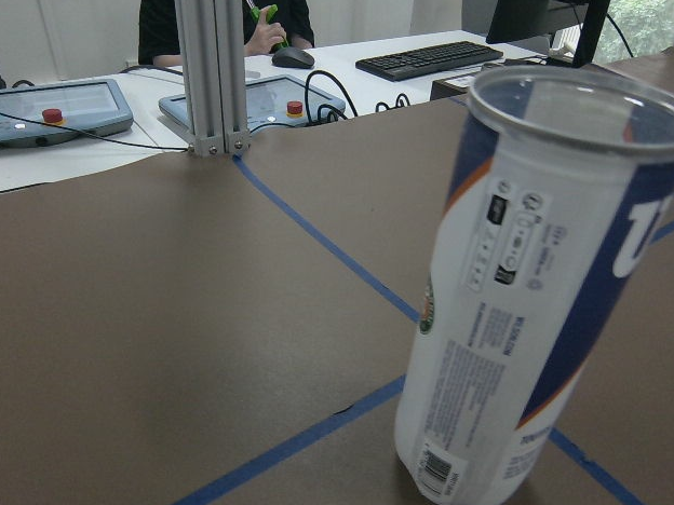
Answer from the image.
Compare the depth of the point at (164,81) and the point at (361,427); which is closer to the camera?
=> The point at (361,427)
What's the distance from my viewpoint to the point at (622,431) (mm)? A rough figure will do.
=> 312 millimeters
Let me know the depth of the point at (512,277). I need it in mm. A rough figure will do.
=> 169 millimeters
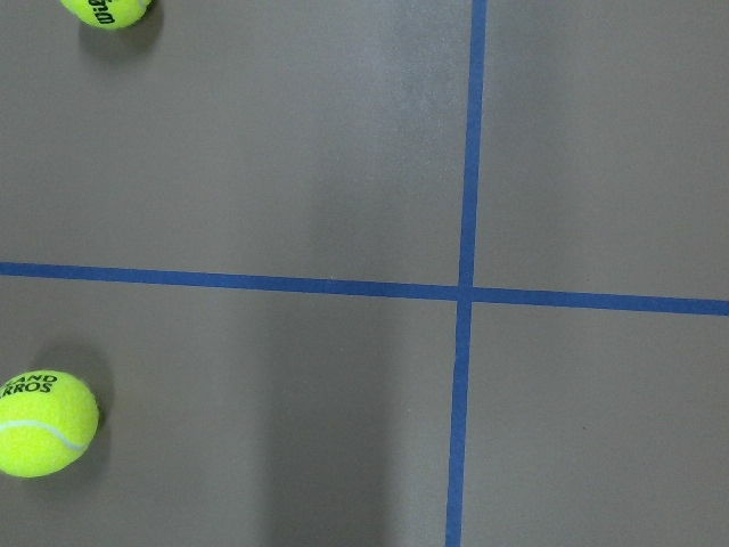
What's the distance from my viewpoint to the point at (198,220) (mm)? A rough figure will do.
=> 388 millimeters
Let me know the depth of the point at (390,229). I need it in mm. A rough figure will do.
=> 373 millimeters
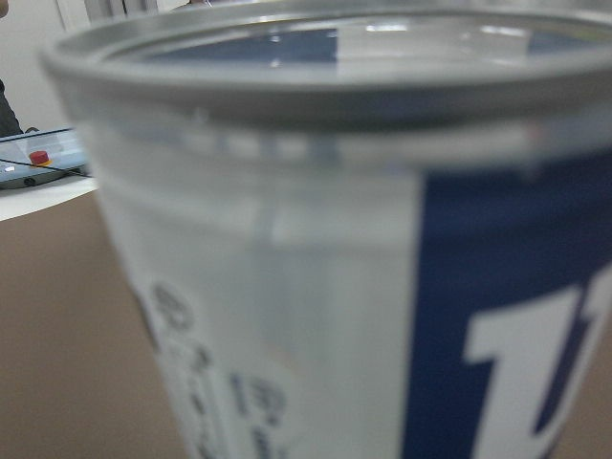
What's the distance from my viewpoint to the point at (426,427) (mm)? A rough figure will do.
=> 125 millimeters
Let me know the depth of the point at (335,121). I need it in mm. A rough figure will do.
=> 145 millimeters
